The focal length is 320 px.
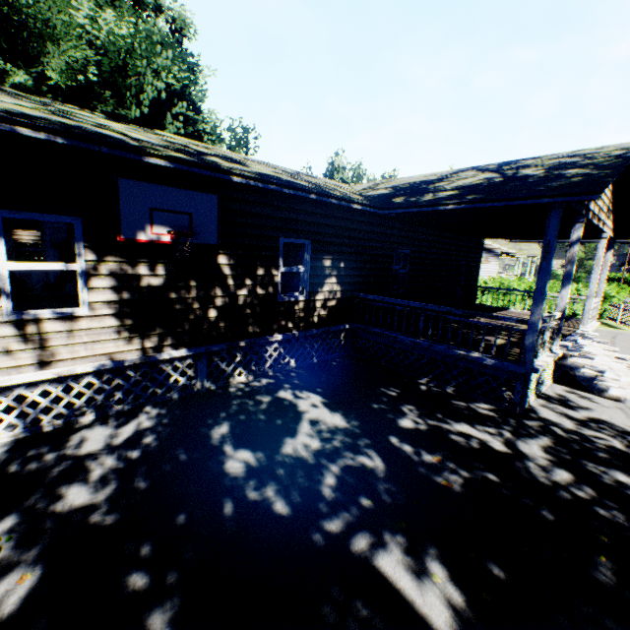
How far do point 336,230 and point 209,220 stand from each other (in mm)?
3984

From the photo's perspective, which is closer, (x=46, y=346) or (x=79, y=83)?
(x=46, y=346)

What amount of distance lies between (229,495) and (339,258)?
22.4 feet

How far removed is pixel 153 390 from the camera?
7.07 metres

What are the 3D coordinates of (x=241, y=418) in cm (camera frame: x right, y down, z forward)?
(-142, 201, 608)

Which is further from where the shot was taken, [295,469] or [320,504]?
[295,469]

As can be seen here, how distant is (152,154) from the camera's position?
14.8 ft

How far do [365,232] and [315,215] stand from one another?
7.21 feet

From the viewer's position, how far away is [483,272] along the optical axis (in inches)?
1180

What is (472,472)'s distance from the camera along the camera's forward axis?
4914 mm

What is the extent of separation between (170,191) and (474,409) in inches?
300

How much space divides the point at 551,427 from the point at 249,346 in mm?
6791

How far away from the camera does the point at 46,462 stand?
4590mm

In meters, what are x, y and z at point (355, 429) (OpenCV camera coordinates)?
(0.77, 2.16, 5.93)

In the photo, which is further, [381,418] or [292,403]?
[292,403]

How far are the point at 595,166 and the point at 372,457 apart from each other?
25.7 ft

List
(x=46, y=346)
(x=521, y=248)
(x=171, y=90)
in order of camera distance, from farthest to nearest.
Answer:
1. (x=521, y=248)
2. (x=171, y=90)
3. (x=46, y=346)

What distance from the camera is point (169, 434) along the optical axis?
17.8ft

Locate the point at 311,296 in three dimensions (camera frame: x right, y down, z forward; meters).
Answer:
(-0.10, -0.51, 8.85)

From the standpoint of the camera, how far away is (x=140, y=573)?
311 cm

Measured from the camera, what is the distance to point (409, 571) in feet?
10.8

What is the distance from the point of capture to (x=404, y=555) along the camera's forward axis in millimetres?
3455

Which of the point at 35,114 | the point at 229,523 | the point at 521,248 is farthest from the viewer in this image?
the point at 521,248
